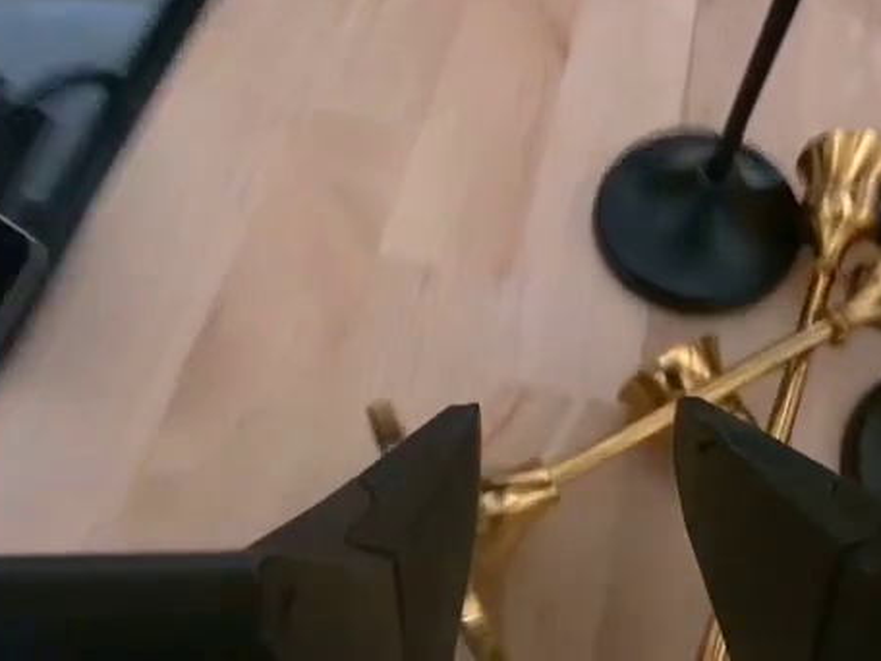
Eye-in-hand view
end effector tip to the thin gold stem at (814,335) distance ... 8.5 cm
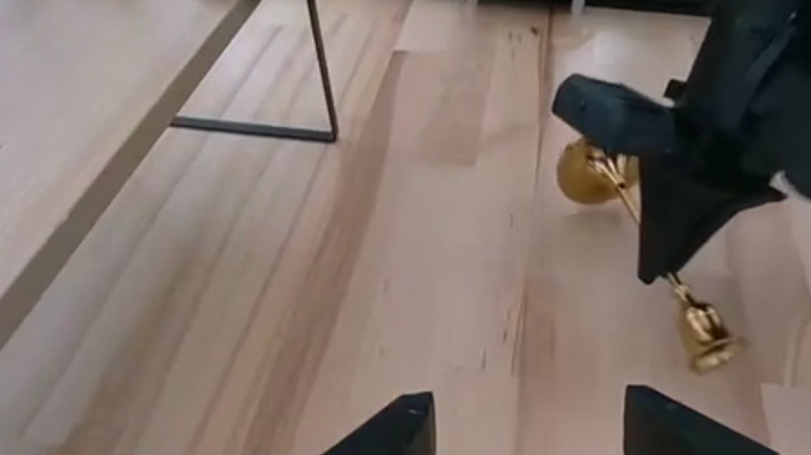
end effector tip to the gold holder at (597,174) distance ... 29.8 cm
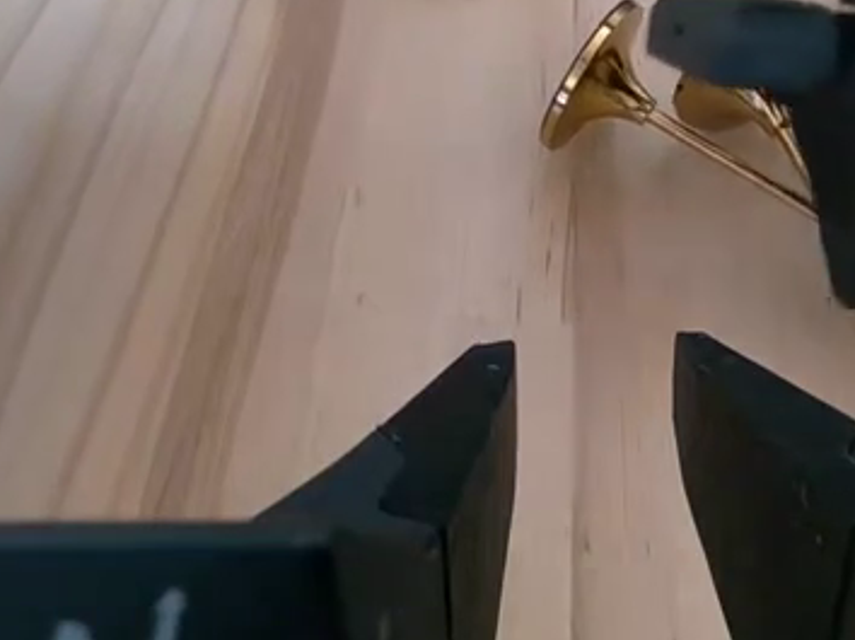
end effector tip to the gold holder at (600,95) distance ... 20.4 cm
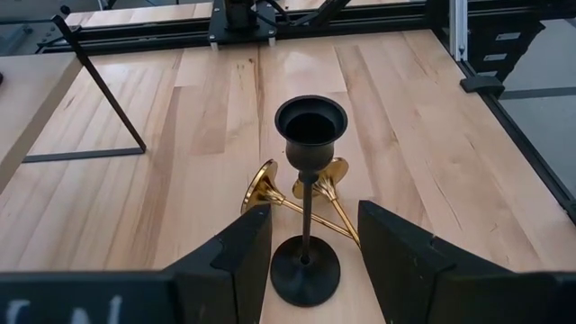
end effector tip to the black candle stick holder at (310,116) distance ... 4.9 cm
